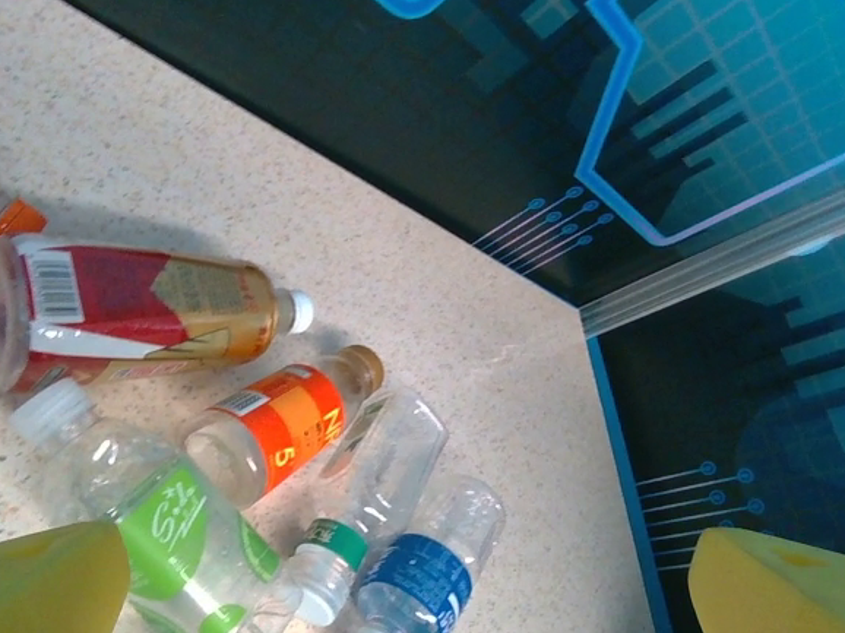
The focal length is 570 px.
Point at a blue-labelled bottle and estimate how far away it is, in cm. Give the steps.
Pixel: (414, 595)
Opposite edges: (381, 556), (459, 613)
Apparent size = √((459 - 381)² + (613 - 556)²) = 97 px
Actual size ≈ 6.0 cm
Depth = focal length × actual size / apparent size = 570 × 6.0 / 97 = 35.3 cm
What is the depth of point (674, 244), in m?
0.74
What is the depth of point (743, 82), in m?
0.52
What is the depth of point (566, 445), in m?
0.67
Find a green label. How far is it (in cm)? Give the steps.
Pixel: (332, 535)
Opposite edges: (311, 526), (365, 556)
Apparent size = √((365 - 311)² + (556 - 526)²) = 62 px
Actual size ≈ 3.7 cm
Depth = focal length × actual size / apparent size = 570 × 3.7 / 62 = 34.0 cm
